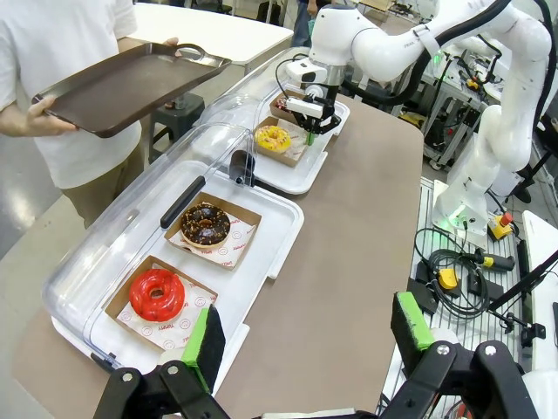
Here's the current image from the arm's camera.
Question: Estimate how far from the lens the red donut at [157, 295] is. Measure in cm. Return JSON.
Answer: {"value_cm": 48.4}

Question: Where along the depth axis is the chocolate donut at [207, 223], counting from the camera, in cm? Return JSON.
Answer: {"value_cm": 57.4}

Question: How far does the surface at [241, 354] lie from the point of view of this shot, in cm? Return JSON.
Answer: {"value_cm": 47.1}

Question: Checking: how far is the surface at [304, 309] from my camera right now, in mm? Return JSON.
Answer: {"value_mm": 541}

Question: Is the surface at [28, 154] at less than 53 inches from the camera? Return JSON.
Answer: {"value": false}

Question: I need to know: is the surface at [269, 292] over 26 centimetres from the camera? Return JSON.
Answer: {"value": true}

